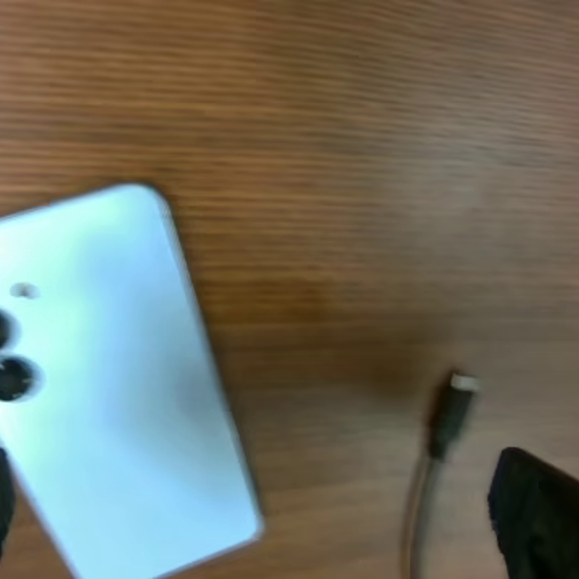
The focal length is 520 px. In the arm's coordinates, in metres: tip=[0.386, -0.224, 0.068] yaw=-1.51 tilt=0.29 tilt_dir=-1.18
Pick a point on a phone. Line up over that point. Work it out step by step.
Phone: pixel (50, 291)
Going straight down, the gripper lands at: (187, 317)
Gap right in the picture ≈ -0.038 m
Gap up in the picture ≈ 0.012 m
Picture right, in the arm's axes = (cos(yaw), sin(yaw)) = (cos(-1.51), sin(-1.51)) = (0.061, -0.998)
Picture up, in the arm's axes = (-sin(yaw), cos(yaw)) = (0.998, 0.061)
Move = gap right * picture right + gap up * picture up = -0.038 * (0.061, -0.998) + 0.012 * (0.998, 0.061) = (0.010, 0.039) m
Goal = tip + move = (0.386, -0.224) + (0.010, 0.039) = (0.396, -0.185) m
Length of the move = sqrt(0.010^2 + 0.039^2) = 0.040 m
Lined up before the move (within 0.02 m)? 0.040 >= 0.02, so no
